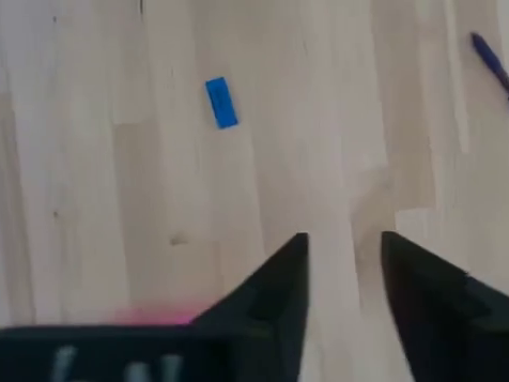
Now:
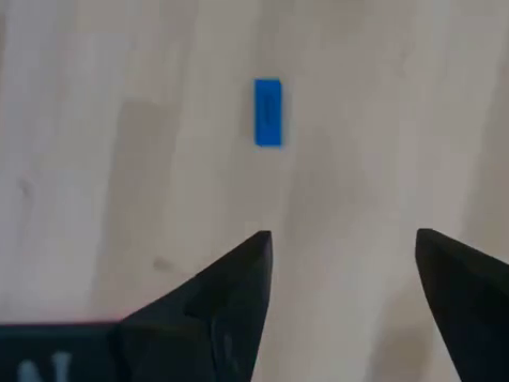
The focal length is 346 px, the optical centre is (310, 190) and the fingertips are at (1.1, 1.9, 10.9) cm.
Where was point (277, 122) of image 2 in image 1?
[230, 108]
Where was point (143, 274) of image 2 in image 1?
[164, 252]
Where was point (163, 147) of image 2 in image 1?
[151, 150]
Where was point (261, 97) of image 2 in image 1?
[212, 91]
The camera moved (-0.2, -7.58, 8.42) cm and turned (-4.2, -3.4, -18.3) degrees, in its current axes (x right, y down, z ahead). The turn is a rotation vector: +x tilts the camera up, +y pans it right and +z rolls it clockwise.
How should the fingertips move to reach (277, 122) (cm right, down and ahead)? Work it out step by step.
Match in image 1: (230, 108)
Lens distortion: small
Without the rotation = (230, 108) rotated by (4.2, 3.4, 18.3) degrees = (284, 64)
Disparity in y = 64 − 122 = -58 px
Pixels from centre = 64 − 190 = -126 px
Depth = (focal length × move down − pixels from centre × move ahead) / disparity = (346 × (-7.58) − (-126) × 8.42) / (-58) = (-2622.68 − (-1060.92)) / (-58) = -1561.76 / (-58) = 26.9 cm
Right of the camera = (x − centre x) × depth / focal length = (277 − 310) × 26.9 / 346 = -2.6 cm
Down from the camera = (y − centre y) × depth / focal length = (122 − 190) × 26.9 / 346 = -5.3 cm
Offset = (right, down, depth) − fingertips = (-2.6, -5.3, 26.9) − (1.1, 1.9, 10.9) = (-3.7, -7.2, 16.0) cm
Between the fingers? no
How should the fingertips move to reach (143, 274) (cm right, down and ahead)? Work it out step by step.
Match in image 1: (164, 252)
Lens distortion: small
Without the rotation = (164, 252) rotated by (4.2, 3.4, 18.3) degrees = (180, 181)
Disparity in y = 181 − 274 = -93 px
Pixels from centre = 181 − 190 = -9 px
Depth = (focal length × move down − pixels from centre × move ahead) / disparity = (346 × (-7.58) − (-9) × 8.42) / (-93) = (-2622.68 − (-75.78)) / (-93) = -2546.9 / (-93) = 27.4 cm
Right of the camera = (x − centre x) × depth / focal length = (143 − 310) × 27.4 / 346 = -13.2 cm
Down from the camera = (y − centre y) × depth / focal length = (274 − 190) × 27.4 / 346 = 6.7 cm
Offset = (right, down, depth) − fingertips = (-13.2, 6.7, 27.4) − (1.1, 1.9, 10.9) = (-14.3, 4.8, 16.5) cm
Between the fingers? no
